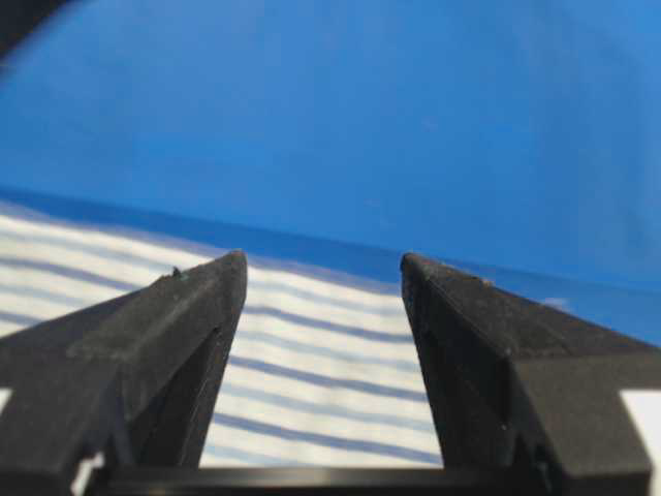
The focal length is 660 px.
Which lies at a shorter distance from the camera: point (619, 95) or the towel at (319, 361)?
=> the towel at (319, 361)
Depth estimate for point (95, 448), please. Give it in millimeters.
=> That's 87 mm.
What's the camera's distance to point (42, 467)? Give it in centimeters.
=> The depth is 8.6 cm.
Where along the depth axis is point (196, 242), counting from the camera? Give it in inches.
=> 12.9 in from the camera.
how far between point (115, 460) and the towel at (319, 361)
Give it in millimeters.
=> About 215 mm, straight-line.
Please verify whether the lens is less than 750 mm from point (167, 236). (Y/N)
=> Y
